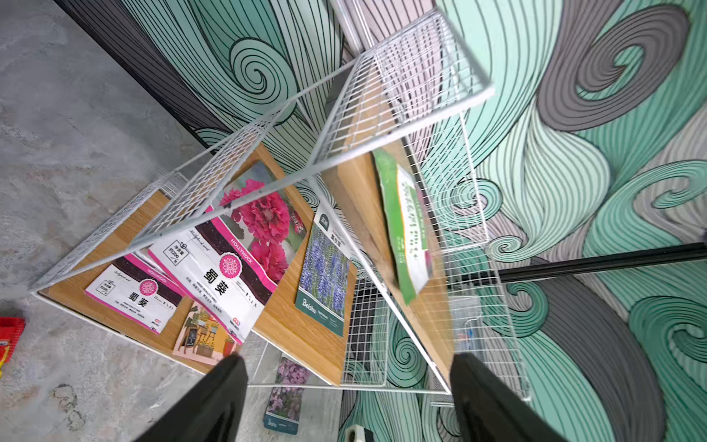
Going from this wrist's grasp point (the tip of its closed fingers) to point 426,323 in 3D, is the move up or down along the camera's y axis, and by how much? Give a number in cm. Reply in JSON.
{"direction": "down", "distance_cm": 2.9}

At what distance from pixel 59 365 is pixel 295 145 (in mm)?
477

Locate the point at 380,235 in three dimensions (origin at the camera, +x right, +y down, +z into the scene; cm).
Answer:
(1.9, 0.6, 15.4)

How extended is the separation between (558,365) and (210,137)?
100.0 centimetres

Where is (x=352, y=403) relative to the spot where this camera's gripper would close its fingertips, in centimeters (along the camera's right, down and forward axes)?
(1.2, 50.2, 72.6)

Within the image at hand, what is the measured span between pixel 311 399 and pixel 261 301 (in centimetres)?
52.8

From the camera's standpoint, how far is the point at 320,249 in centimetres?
38.7

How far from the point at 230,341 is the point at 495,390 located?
0.52 meters

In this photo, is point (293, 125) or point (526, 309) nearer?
point (293, 125)

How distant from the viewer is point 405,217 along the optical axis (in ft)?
0.65

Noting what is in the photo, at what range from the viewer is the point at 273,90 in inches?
18.45

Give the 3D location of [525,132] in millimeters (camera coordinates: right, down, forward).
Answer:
(330, -162, 462)

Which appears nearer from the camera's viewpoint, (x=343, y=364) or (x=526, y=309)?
(x=343, y=364)

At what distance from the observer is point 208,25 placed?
40.5cm

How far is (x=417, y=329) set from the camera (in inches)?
8.05

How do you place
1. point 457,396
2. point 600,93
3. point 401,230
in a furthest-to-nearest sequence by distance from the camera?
point 600,93, point 401,230, point 457,396

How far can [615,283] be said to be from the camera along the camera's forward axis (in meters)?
0.67

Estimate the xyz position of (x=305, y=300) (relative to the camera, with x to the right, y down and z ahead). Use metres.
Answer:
(-0.057, 0.092, 0.325)

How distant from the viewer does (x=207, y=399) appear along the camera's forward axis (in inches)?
2.77

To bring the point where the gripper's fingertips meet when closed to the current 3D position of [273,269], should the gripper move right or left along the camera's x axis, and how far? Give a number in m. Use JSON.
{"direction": "left", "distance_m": 0.089}

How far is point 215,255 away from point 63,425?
0.992 ft

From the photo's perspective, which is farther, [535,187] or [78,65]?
[535,187]

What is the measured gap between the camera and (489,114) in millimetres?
446

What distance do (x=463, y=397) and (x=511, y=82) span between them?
47.5 cm

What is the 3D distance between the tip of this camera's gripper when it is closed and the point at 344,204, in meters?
0.07

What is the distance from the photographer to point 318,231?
39.5 centimetres

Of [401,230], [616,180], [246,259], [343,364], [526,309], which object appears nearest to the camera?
[401,230]
